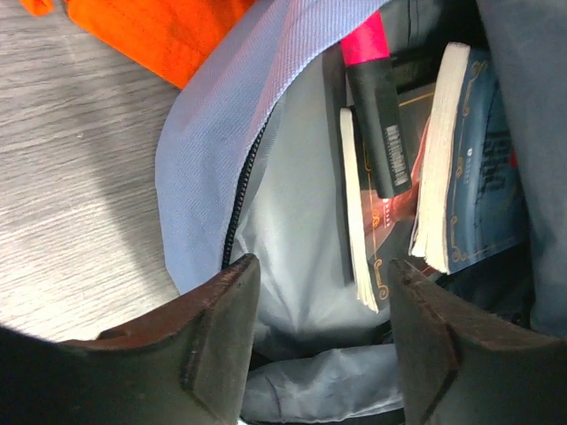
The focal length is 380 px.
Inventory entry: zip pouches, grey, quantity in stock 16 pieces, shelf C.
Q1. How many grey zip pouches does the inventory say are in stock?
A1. The inventory lists 16 pieces in stock.

Q2. Does the pink cap at pixel (366,42) lie on the left-hand or right-hand side of the gripper? Format: JSON
A2. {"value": "right"}

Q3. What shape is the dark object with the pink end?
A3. A long cylinder

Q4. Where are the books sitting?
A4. Inside the open grey bag

Q5. find the forward offset of the pink cap at pixel (366,42) from the fingertips along the tool axis
[cm] Format: JSON
A5. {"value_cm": 10.7}

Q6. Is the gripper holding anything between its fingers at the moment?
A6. No, the fingers are apart with nothing held between them.

